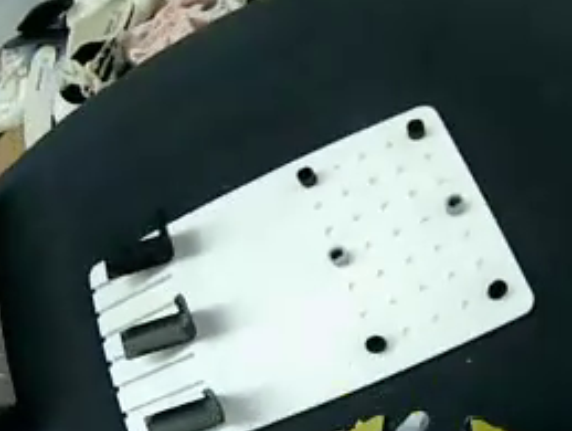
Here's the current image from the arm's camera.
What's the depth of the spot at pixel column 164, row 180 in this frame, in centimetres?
Around 37.6 centimetres.

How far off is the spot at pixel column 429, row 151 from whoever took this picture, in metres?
Depth: 0.299 metres.

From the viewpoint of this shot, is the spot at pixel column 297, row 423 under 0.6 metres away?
Yes.

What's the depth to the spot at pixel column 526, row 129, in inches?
It's about 11.4 inches away.

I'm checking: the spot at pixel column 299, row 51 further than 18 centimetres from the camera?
Yes.

